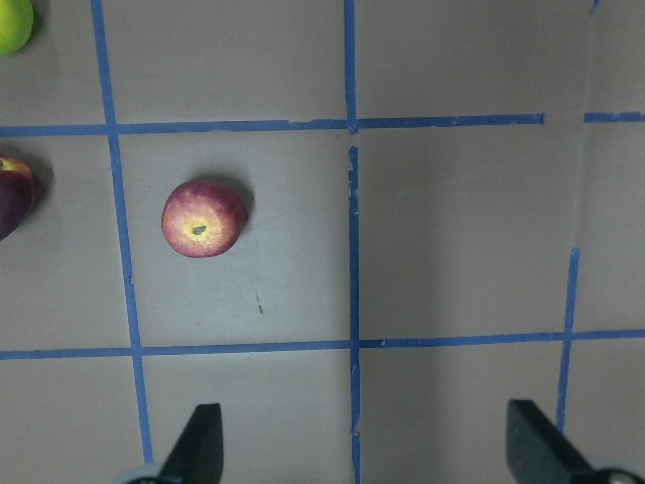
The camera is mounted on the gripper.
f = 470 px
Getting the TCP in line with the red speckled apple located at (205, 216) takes 12.2 cm left and 5.2 cm up.
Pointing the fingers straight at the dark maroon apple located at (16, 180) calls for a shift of 29.9 cm left and 8.4 cm up.
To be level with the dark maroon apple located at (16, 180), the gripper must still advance 27.8 cm.
